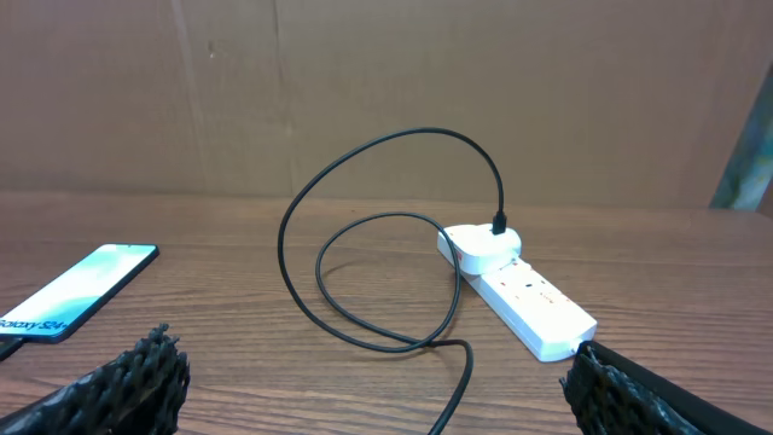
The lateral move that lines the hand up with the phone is 317 mm left.
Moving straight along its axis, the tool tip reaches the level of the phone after 214 mm.
